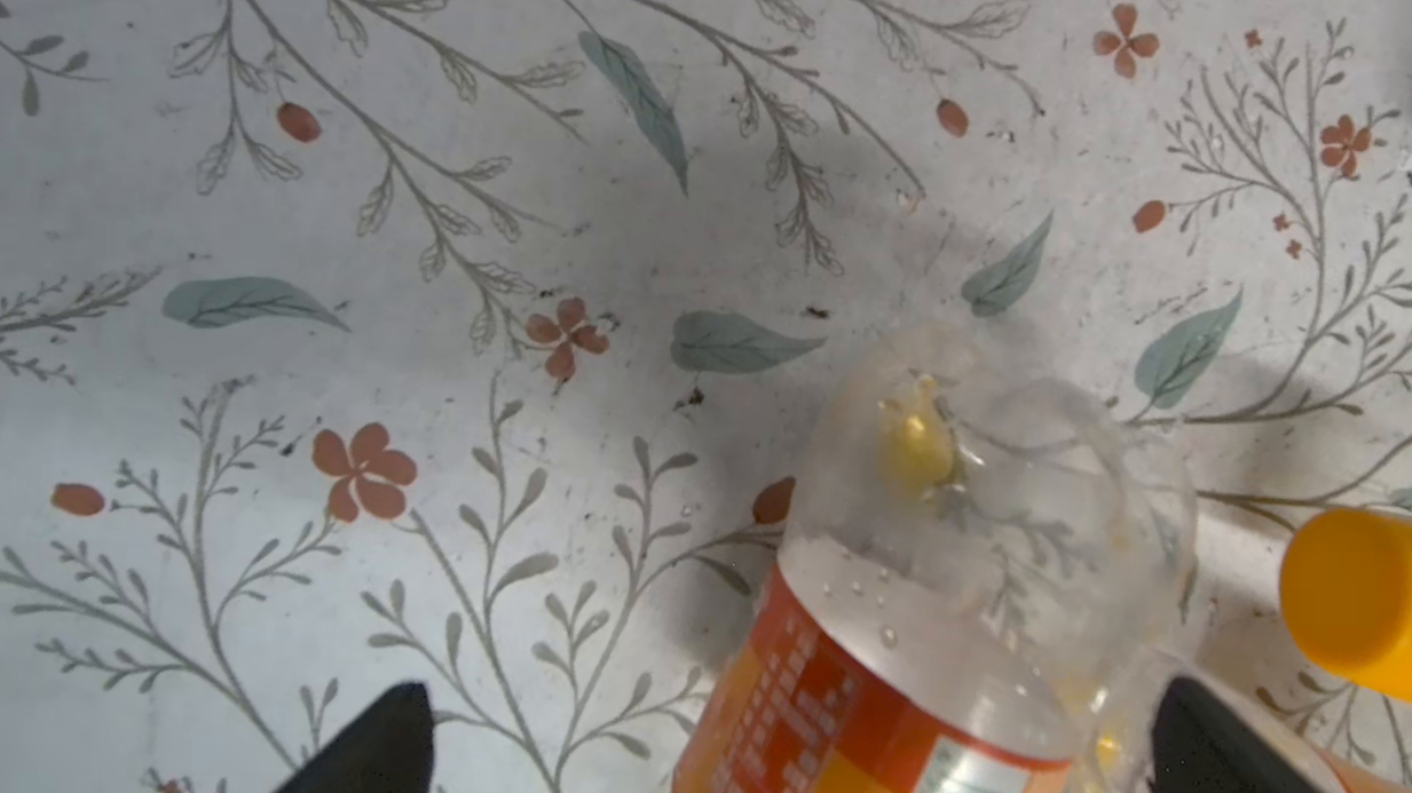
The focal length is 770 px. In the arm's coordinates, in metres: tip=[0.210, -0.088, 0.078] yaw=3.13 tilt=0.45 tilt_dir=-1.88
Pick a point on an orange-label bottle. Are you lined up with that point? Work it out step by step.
Orange-label bottle: at (868, 742)
Going straight down, the gripper lands at: (755, 619)
Offset right in the picture ~ 0.014 m
Offset up in the picture ~ -0.011 m
Picture right, in the arm's axes = (cos(yaw), sin(yaw)) = (cos(3.13), sin(3.13)) = (-1.000, 0.012)
Picture up, in the arm's axes = (-sin(yaw), cos(yaw)) = (-0.012, -1.000)
Move = offset right * picture right + offset up * picture up = 0.014 * (-1.000, 0.012) + (-0.011) * (-0.012, -1.000) = (-0.014, 0.011) m
New position = tip + move = (0.210, -0.088) + (-0.014, 0.011) = (0.196, -0.077) m
Distance to move = sqrt((-0.014)**2 + 0.011**2) = 0.018 m
Lined up (within 0.02 m)? 0.018 < 0.02, so yes
